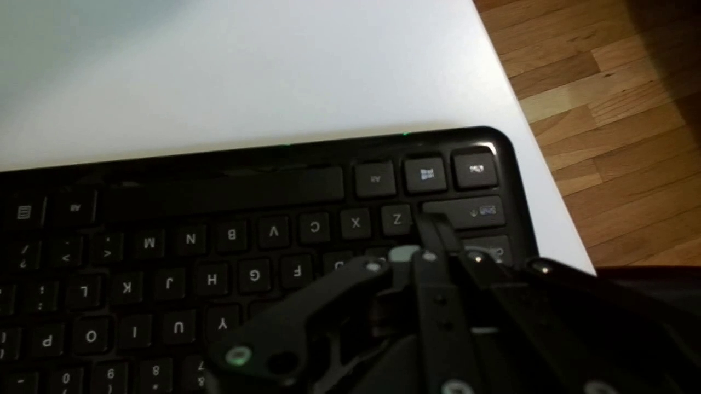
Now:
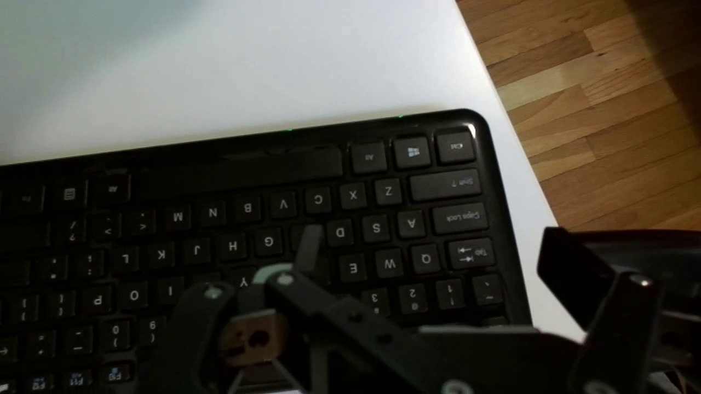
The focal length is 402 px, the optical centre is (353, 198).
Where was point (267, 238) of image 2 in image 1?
[253, 272]
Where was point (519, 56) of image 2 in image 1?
[525, 75]
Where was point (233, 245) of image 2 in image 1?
[212, 278]
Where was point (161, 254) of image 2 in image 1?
[126, 287]
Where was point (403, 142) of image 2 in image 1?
[415, 163]
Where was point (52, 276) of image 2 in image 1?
out of view
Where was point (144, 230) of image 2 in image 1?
[109, 257]
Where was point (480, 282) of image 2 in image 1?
hidden
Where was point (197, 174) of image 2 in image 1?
[175, 194]
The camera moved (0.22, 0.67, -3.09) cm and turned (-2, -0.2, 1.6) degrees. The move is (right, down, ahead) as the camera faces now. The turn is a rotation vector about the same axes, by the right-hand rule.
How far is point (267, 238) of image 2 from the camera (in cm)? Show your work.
Match in image 1: (253, 272)
Lens distortion: small
Corrected for the turn = (253, 272) rotated by (2, 0.2, -1.6) degrees = (257, 260)
Shift in y = 260 − 238 = 22 px
Pixels from centre = 260 − 198 = 62 px
Depth = (focal length × move down − pixels from centre × move ahead) / shift = (402 × 0.67 − 62 × (-3.09)) / 22 = (269.34 − (-191.58)) / 22 = 460.92 / 22 = 21.0 cm
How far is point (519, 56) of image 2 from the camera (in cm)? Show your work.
Match in image 1: (525, 75)
Lens distortion: small
Corrected for the turn = (525, 75) rotated by (2, 0.2, -1.6) degrees = (525, 54)
Shift in x = 525 − 519 = 6 px, too small to triangulate
Depth by eye ≈ 100.7 cm
